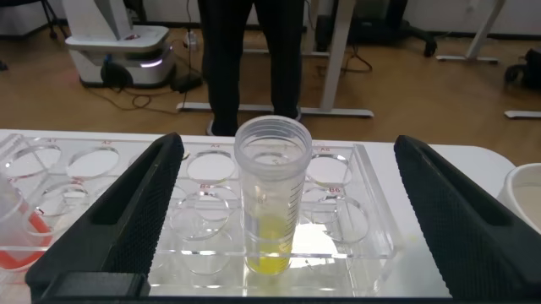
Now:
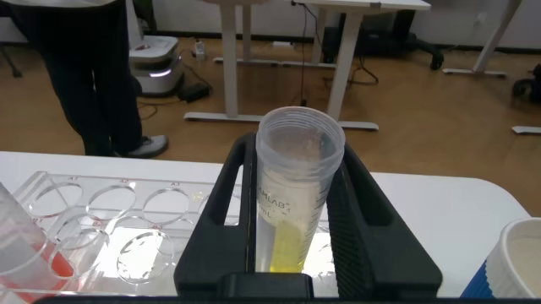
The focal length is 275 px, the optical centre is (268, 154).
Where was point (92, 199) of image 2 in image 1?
[72, 161]
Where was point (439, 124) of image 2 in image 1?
[433, 110]
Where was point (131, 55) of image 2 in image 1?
[120, 45]
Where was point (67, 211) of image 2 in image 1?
[44, 172]
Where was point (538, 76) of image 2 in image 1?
[529, 61]
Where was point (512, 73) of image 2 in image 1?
[504, 59]
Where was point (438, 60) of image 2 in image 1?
[431, 47]
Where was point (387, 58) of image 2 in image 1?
[381, 46]
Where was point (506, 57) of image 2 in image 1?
[499, 44]
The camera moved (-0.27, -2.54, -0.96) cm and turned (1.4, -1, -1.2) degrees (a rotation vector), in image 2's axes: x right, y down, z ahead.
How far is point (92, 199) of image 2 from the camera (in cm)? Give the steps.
Same point in image 1: (72, 161)
Lens distortion: small
Without the rotation = (72, 161) rotated by (-1.4, 1, 1.2) degrees = (79, 164)
Shift in y = 164 - 199 = -35 px
Pixels from centre = 164 - 154 = 10 px
Depth = (focal length * move down - pixels from centre * move ahead) / shift = (275 * (-2.54) - 10 * (-0.96)) / (-35) = (-698.5 - (-9.6)) / (-35) = -688.9 / (-35) = 19.7 cm
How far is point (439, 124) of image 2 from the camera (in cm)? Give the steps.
Same point in image 1: (433, 110)
Lens distortion: small
Without the rotation = (433, 110) rotated by (-1.4, 1, 1.2) degrees = (440, 120)
Shift in y = 120 - 124 = -4 px, too small to triangulate
Depth by eye ~ 177.2 cm
